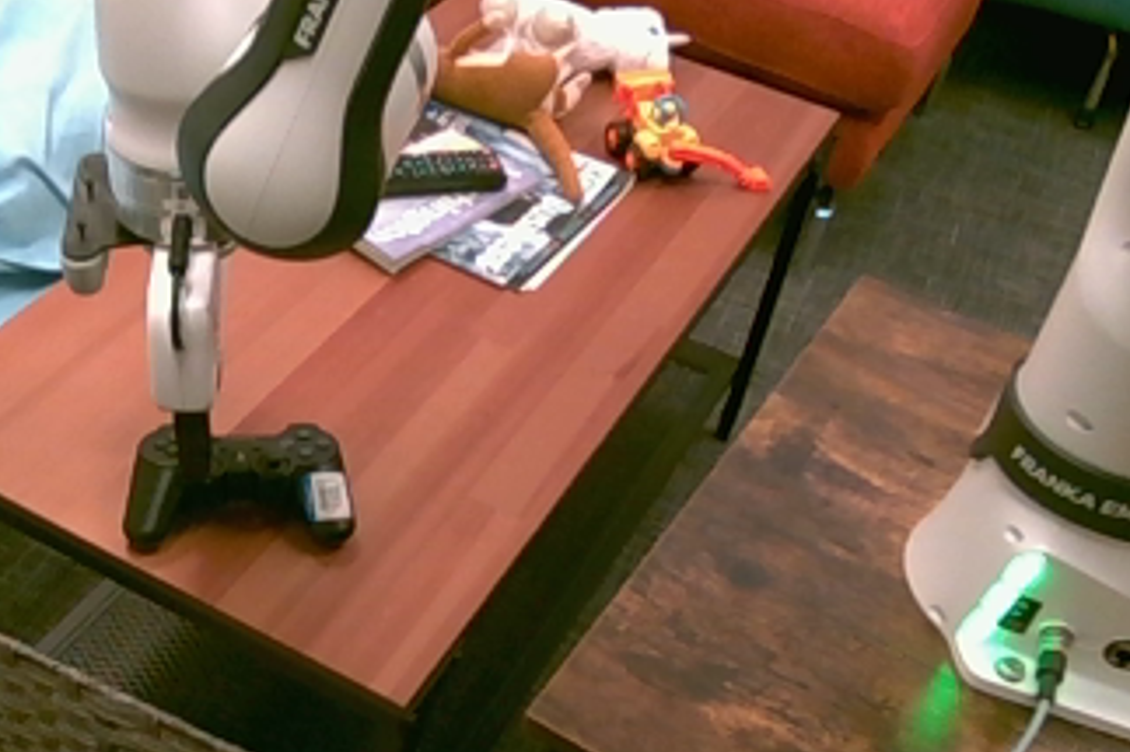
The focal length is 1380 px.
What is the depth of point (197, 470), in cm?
88.6
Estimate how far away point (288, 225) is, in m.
0.641
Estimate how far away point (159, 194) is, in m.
0.749
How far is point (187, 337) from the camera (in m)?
0.751
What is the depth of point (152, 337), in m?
0.751
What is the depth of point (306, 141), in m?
0.616
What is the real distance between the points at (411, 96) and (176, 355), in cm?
19.0
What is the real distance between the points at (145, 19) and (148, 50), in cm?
1.6
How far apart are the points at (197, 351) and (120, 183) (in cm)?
10.3
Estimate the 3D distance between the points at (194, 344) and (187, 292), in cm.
2.9
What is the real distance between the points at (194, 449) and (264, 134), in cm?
28.9
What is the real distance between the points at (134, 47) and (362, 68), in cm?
15.7
